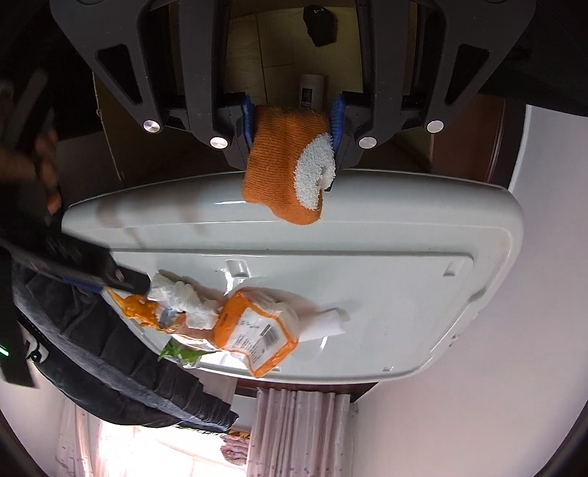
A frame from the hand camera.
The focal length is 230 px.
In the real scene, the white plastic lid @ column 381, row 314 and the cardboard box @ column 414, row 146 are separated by 20.4 centimeters, point to point.
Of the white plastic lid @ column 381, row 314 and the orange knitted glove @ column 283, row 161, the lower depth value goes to the orange knitted glove.
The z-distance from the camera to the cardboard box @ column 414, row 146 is 21.8 centimeters.
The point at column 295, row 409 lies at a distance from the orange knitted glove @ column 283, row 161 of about 201.2 centimeters.
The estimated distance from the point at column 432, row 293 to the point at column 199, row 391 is 87.3 centimeters.
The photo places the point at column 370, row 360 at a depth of 33.8 centimeters.
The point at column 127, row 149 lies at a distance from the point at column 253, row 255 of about 21.8 centimeters.
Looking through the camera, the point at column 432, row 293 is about 21.9 centimeters away.
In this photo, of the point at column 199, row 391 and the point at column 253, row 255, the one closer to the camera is the point at column 253, row 255.
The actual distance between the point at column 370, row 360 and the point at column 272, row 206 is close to 36.3 centimeters.
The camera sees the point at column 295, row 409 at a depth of 147.6 centimeters.
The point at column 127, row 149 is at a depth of 21.6 centimeters.
